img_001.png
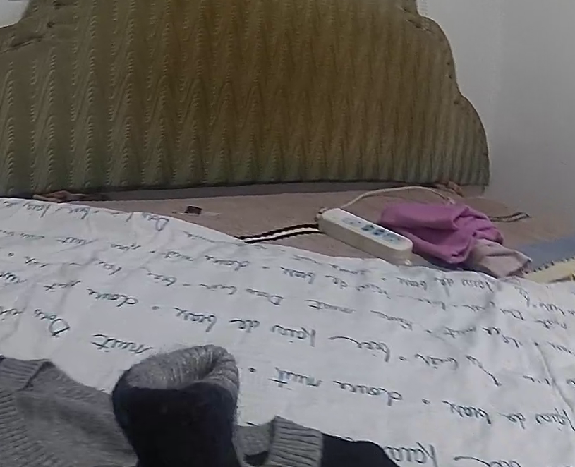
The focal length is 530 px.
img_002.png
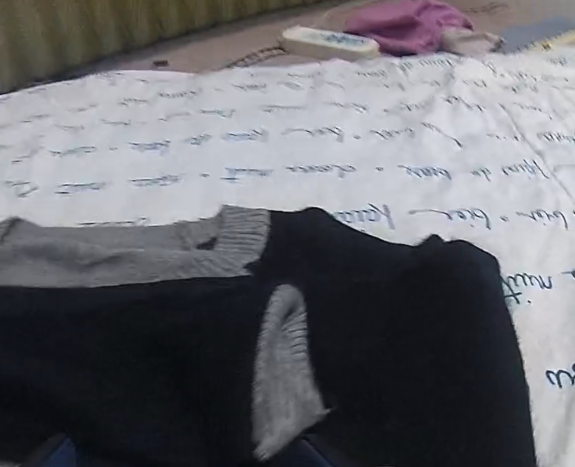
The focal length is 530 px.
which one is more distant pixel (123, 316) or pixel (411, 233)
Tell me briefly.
For pixel (123, 316) versus pixel (411, 233), the deeper object is pixel (411, 233).

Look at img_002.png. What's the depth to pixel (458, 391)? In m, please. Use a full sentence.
From where the picture was taken, pixel (458, 391) is about 0.187 m away.

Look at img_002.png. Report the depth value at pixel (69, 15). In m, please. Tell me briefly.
The camera sees pixel (69, 15) at a depth of 0.927 m.

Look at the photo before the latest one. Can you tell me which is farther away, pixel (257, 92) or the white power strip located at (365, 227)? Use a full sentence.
Of pixel (257, 92) and the white power strip located at (365, 227), the more distant from the viewpoint is pixel (257, 92).

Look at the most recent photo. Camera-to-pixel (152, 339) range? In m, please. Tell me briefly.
Looking through the camera, pixel (152, 339) is about 0.213 m away.

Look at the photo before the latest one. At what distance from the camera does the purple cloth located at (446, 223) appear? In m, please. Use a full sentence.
From the lens, the purple cloth located at (446, 223) is about 0.931 m away.

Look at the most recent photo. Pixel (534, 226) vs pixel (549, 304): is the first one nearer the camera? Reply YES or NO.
NO

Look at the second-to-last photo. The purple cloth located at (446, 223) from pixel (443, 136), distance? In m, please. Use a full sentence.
The straight-line distance between the purple cloth located at (446, 223) and pixel (443, 136) is 0.939 m.

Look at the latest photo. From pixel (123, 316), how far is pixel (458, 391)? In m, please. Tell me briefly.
The straight-line distance between pixel (123, 316) and pixel (458, 391) is 0.148 m.

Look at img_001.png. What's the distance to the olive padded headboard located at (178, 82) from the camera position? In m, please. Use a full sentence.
From where the picture was taken, the olive padded headboard located at (178, 82) is about 1.052 m away.

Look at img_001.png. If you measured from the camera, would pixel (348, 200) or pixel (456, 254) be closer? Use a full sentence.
Looking at pixel (348, 200) and pixel (456, 254), the camera sits closer to pixel (456, 254).

